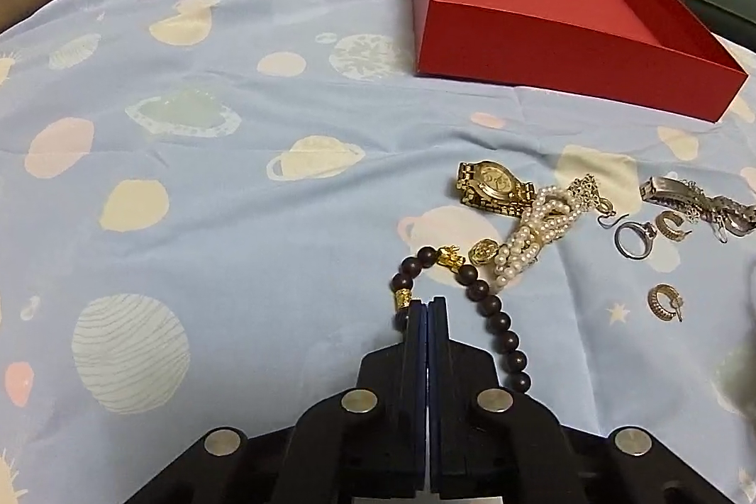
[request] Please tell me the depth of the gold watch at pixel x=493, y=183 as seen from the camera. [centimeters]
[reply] 19.3 cm
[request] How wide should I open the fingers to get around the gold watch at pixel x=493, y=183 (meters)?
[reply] 0.022 m
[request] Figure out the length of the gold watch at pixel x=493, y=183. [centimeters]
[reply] 3.7 cm
